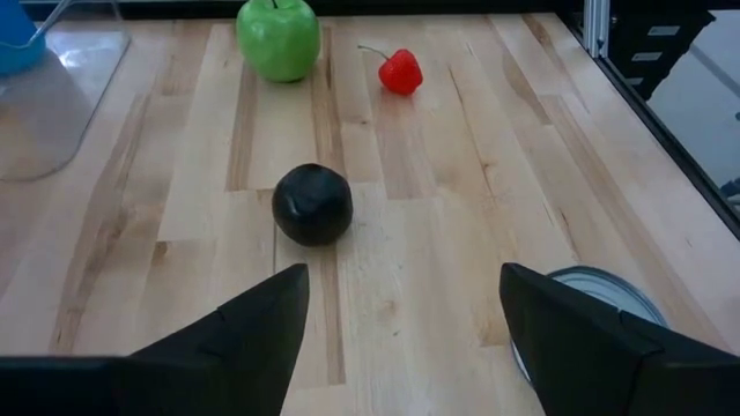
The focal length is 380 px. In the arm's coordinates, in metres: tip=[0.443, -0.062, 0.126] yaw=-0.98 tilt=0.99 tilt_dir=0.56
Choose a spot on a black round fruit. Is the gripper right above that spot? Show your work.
Black round fruit: pixel (312, 202)
Going straight down, the gripper lands at: (380, 385)
Error right in the picture ≈ -0.046 m
Error up in the picture ≈ 0.101 m
Picture right, in the arm's axes = (cos(yaw), sin(yaw)) = (cos(-0.98), sin(-0.98)) = (0.557, -0.830)
Picture up, in the arm's axes = (-sin(yaw), cos(yaw)) = (0.830, 0.557)
Move = error right × picture right + error up × picture up = -0.046 × (0.557, -0.830) + 0.101 × (0.830, 0.557) = (0.058, 0.094) m
Goal = tip + move = (0.443, -0.062) + (0.058, 0.094) = (0.501, 0.032) m
Length of the move = √(0.058² + 0.094²) = 0.110 m
Lined up (within 0.02 m)? 0.110 ≥ 0.02, so no
